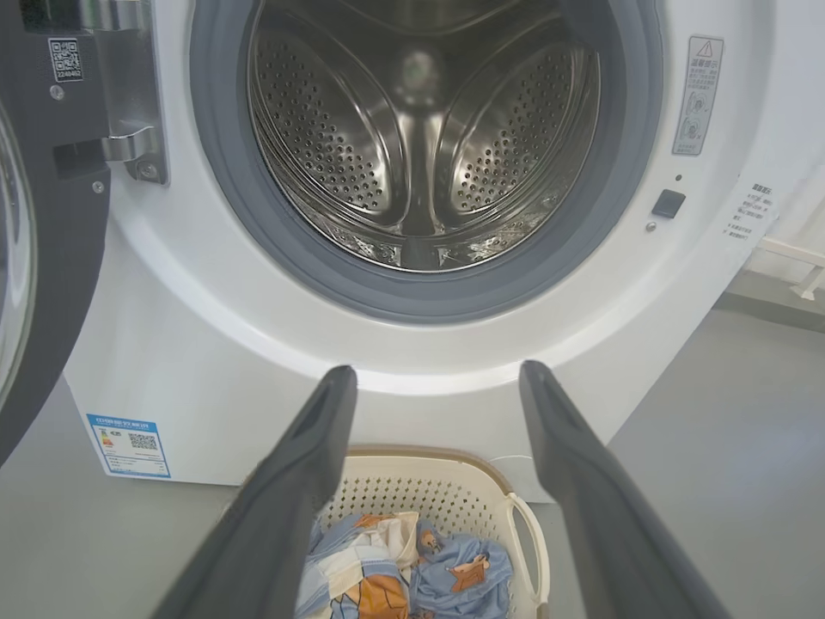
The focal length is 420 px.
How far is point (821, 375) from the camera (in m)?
1.108
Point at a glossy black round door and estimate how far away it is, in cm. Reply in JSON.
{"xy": [64, 258], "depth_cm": 22.3}
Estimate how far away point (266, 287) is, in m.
0.343
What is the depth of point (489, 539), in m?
0.435
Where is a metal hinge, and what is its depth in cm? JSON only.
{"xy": [132, 103], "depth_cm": 24.5}
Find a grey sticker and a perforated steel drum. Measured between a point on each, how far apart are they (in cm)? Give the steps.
Grey sticker: at (697, 94), depth ≈ 28.6 cm
Perforated steel drum: at (423, 147), depth ≈ 56.4 cm
Gap in the image plane ≈ 21.5 cm
Depth gap = 56.4 - 28.6 = 27.8 cm
Total distance = sqrt(gap in the image plane^2 + depth gap^2) = sqrt(21.5^2 + 27.8^2) = 35.1 cm
